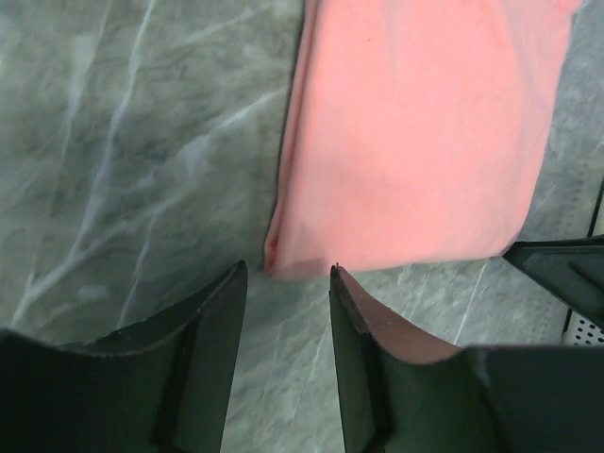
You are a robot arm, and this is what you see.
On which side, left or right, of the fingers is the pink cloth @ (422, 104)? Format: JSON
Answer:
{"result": "right"}
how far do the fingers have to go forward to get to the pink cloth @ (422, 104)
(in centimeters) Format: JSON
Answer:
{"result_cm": 8.2}
